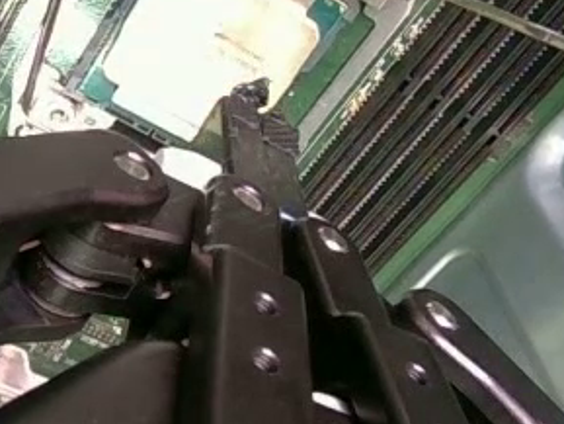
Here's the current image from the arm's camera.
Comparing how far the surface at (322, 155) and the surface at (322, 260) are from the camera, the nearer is the surface at (322, 260).
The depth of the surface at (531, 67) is 206 mm.
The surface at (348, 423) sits 97 mm from the camera.
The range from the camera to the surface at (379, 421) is 92 mm.
